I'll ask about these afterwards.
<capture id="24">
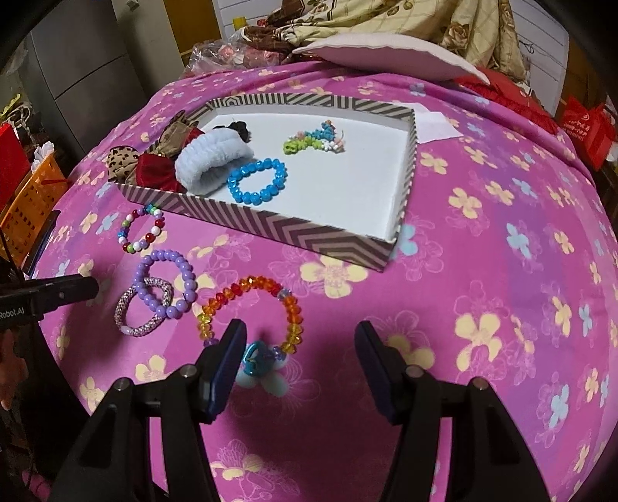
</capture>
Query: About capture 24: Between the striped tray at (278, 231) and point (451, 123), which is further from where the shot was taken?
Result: Point (451, 123)
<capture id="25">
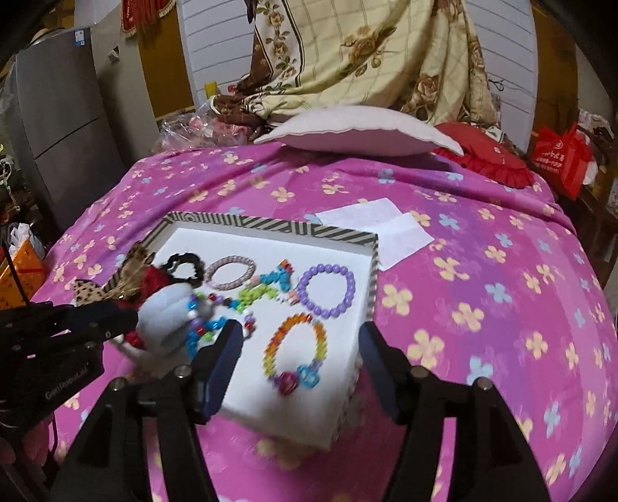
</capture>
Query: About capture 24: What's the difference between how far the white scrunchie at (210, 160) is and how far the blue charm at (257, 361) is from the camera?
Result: 56 millimeters
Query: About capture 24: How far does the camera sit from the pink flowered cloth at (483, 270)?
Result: 151 millimeters
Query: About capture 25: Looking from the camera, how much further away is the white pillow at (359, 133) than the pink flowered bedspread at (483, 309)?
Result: 184 millimeters
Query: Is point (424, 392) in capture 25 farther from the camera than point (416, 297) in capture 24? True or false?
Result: False
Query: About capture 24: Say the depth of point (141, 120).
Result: 492 millimeters
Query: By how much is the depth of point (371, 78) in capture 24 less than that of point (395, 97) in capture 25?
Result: 283 millimeters
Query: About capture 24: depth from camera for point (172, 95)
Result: 528 millimeters
